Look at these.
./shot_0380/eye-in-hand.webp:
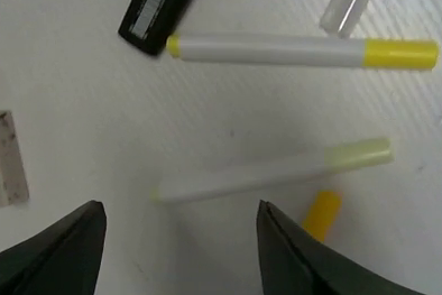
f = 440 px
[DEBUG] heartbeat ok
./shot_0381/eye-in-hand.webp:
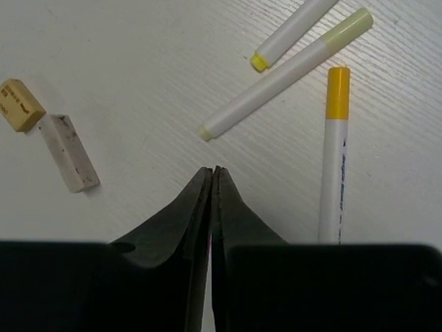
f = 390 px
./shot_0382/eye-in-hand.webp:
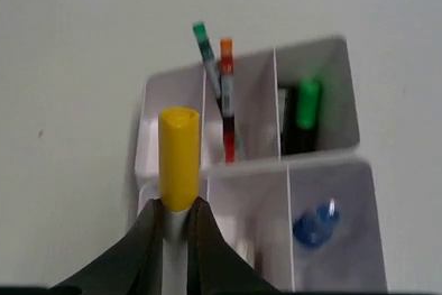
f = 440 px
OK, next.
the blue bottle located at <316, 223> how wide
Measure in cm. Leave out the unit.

2.2

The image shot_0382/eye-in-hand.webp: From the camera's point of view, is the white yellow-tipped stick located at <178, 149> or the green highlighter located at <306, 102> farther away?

green highlighter

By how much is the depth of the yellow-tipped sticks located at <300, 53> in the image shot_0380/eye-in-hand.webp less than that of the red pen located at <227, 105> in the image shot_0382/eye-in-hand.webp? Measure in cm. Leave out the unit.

14.4

